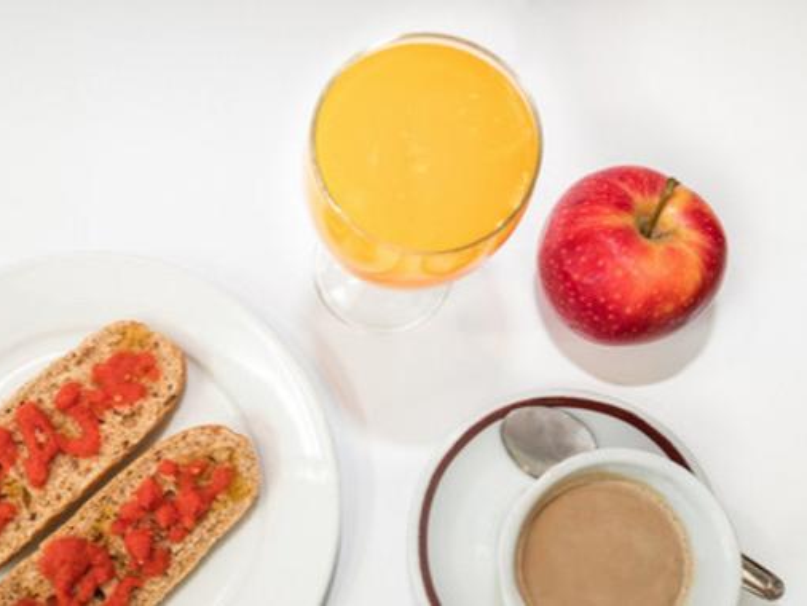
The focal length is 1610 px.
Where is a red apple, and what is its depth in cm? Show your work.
Position in the image: (630, 255)
Edge pixels: (539, 279), (721, 232)
Span in pixels = √((721 − 539)² + (279 − 232)²) = 188 px
Real span ≈ 7.8 cm
Distance = focal length × real span / span in pixels = 1610 × 7.8 / 188 = 66.8 cm
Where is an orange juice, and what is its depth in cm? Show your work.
Position in the image: (421, 160)
Edge pixels: (373, 281), (469, 45)
Span in pixels = √((469 − 373)² + (281 − 45)²) = 255 px
Real span ≈ 9.9 cm
Distance = focal length × real span / span in pixels = 1610 × 9.9 / 255 = 62.5 cm
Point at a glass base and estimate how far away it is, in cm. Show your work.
Position in the image: (373, 299)
Edge pixels: (314, 283), (434, 314)
Span in pixels = √((434 − 314)² + (314 − 283)²) = 124 px
Real span ≈ 5.4 cm
Distance = focal length × real span / span in pixels = 1610 × 5.4 / 124 = 70.1 cm
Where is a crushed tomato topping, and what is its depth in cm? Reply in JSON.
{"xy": [37, 453], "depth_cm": 67.0}
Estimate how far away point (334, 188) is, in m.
0.625
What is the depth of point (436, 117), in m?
0.634
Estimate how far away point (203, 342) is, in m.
0.682
